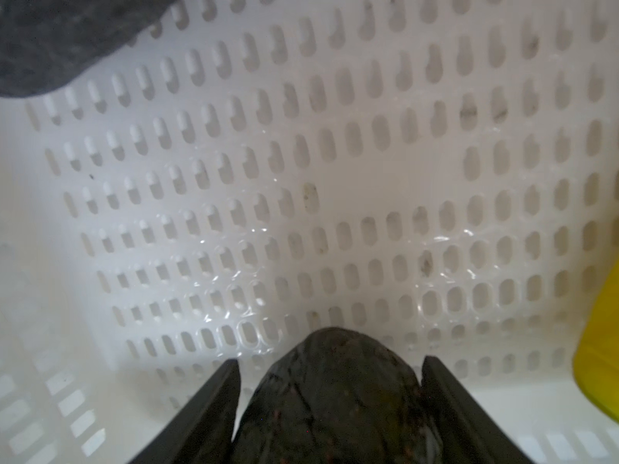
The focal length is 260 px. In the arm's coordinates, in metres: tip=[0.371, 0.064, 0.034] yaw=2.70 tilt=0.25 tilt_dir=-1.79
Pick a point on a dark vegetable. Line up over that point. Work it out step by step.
Dark vegetable: pixel (335, 406)
Going straight down, the gripper lands at: (330, 339)
Offset right in the picture ≈ 0.002 m
Offset up in the picture ≈ 0.011 m, ignoring height (the point only appears below the landing spot because of the viewpoint)
Picture right, in the arm's axes = (cos(yaw), sin(yaw)) = (cos(2.70), sin(2.70)) = (-0.904, 0.427)
Picture up, in the arm's axes = (-sin(yaw), cos(yaw)) = (-0.427, -0.904)
Move = offset right · picture right + offset up · picture up = 0.002 · (-0.904, 0.427) + 0.011 · (-0.427, -0.904) = (-0.007, -0.009) m
Goal = tip + move = (0.371, 0.064) + (-0.007, -0.009) = (0.364, 0.055) m
Distance to move = √((-0.007)² + (-0.009)²) = 0.011 m
Lined up before moving (within 0.02 m)? 0.011 < 0.02, so yes
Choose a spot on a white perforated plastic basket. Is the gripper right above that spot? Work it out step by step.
White perforated plastic basket: pixel (394, 169)
Going straight down, the gripper lands at: (330, 339)
Offset right in the picture ≈ 0.023 m
Offset up in the picture ≈ 0.068 m
Picture right, in the arm's axes = (cos(yaw), sin(yaw)) = (cos(2.70), sin(2.70)) = (-0.904, 0.427)
Picture up, in the arm's axes = (-sin(yaw), cos(yaw)) = (-0.427, -0.904)
Move = offset right · picture right + offset up · picture up = 0.023 · (-0.904, 0.427) + 0.068 · (-0.427, -0.904) = (-0.050, -0.052) m
Goal = tip + move = (0.371, 0.064) + (-0.050, -0.052) = (0.321, 0.012) m
Distance to move = √((-0.050)² + (-0.052)²) = 0.072 m
Lined up (within 0.02 m)? 0.072 ≥ 0.02, so no
